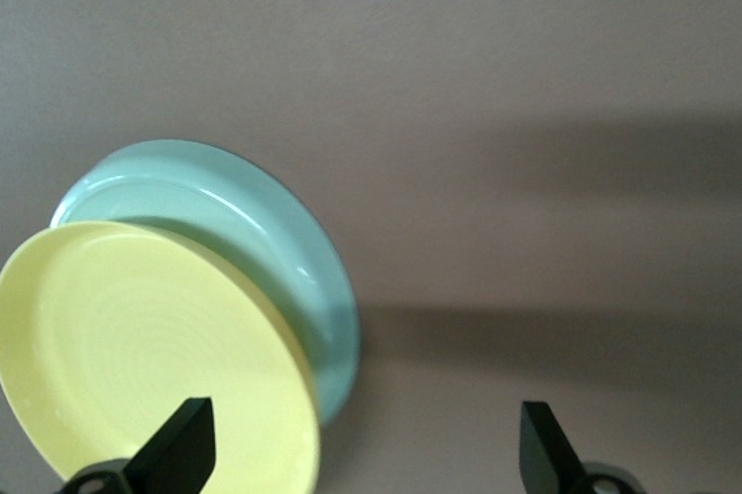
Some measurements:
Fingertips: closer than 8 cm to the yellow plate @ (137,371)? No.
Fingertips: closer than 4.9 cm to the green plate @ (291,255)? No.
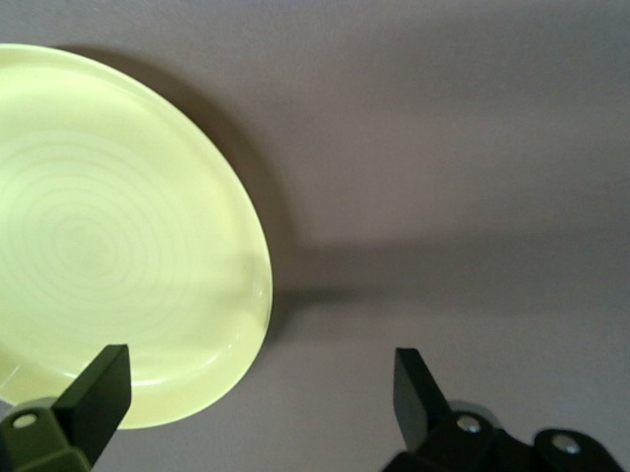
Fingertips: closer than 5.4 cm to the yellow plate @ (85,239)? No.
